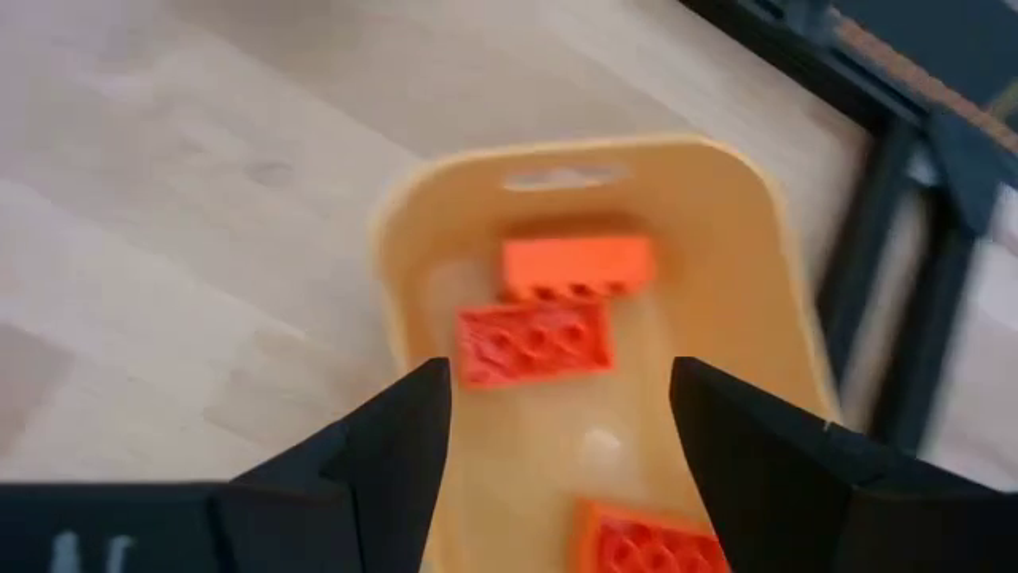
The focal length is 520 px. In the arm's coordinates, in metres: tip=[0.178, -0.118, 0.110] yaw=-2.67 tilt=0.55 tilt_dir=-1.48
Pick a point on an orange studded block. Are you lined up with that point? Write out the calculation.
Orange studded block: pixel (528, 343)
Where the gripper would land: (487, 371)
Offset right in the image ≈ 0.017 m
Offset up in the image ≈ 0.011 m
Image right, in the arm's axes = (cos(yaw), sin(yaw)) = (cos(-2.67), sin(-2.67)) = (-0.891, -0.454)
Image up, in the arm's axes = (-sin(yaw), cos(yaw)) = (0.454, -0.891)
Move = offset right · image right + offset up · image up = 0.017 · (-0.891, -0.454) + 0.011 · (0.454, -0.891) = (-0.010, -0.018) m
New position = tip + move = (0.178, -0.118) + (-0.010, -0.018) = (0.168, -0.136) m
Length of the move = √((-0.010)² + (-0.018)²) = 0.021 m
Lined up (within 0.02 m)? 0.021 ≥ 0.02, so no
